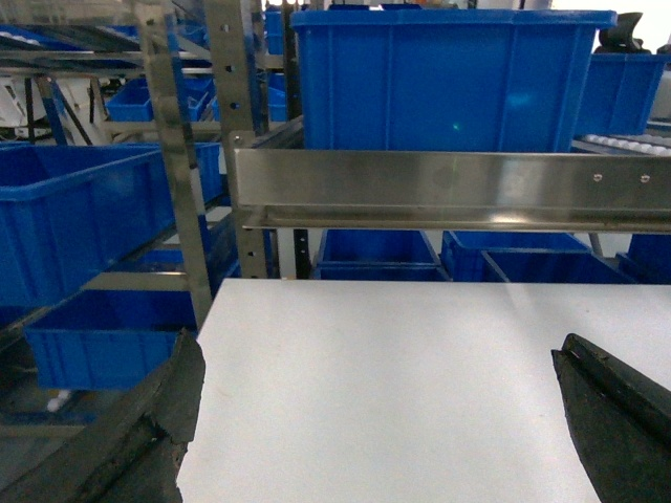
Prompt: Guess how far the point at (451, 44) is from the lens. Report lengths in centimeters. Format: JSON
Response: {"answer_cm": 47.4}

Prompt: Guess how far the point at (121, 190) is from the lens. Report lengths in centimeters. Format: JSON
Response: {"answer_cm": 75.9}

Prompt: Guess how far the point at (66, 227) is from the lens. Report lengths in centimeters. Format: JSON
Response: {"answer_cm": 61.2}

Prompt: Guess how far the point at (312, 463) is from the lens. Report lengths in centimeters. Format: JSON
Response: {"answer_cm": 36.2}

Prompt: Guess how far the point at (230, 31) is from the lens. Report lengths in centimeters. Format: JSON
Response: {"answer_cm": 56.0}

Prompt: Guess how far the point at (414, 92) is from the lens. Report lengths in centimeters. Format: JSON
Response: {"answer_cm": 49.8}

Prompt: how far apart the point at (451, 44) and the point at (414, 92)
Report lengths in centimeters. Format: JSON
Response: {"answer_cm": 6.3}

